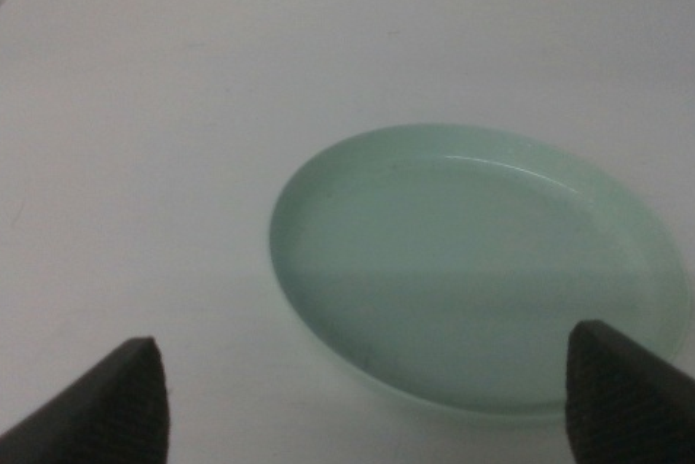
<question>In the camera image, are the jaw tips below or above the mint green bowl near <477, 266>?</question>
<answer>below</answer>
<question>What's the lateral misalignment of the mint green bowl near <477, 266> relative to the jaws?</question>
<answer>2.1 inches to the right</answer>
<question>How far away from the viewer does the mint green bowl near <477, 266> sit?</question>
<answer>around 11.9 inches</answer>
